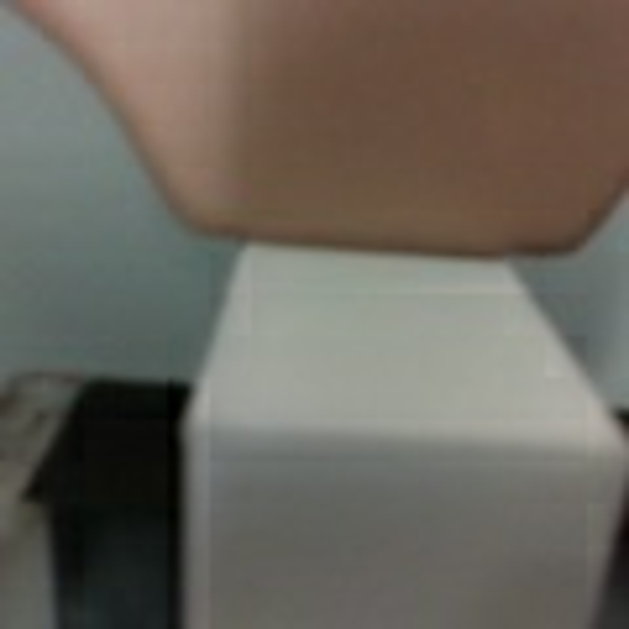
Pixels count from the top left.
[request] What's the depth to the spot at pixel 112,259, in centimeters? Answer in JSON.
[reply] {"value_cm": 12.6}
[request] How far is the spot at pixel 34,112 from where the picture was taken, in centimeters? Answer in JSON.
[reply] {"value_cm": 11.7}
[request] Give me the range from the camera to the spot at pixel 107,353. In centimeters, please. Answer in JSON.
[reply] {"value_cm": 13.2}
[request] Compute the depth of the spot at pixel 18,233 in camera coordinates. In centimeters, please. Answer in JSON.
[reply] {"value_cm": 12.3}
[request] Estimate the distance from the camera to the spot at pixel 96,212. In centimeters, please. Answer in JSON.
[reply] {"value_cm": 12.3}
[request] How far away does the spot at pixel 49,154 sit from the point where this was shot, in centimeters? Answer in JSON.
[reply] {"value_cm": 11.9}
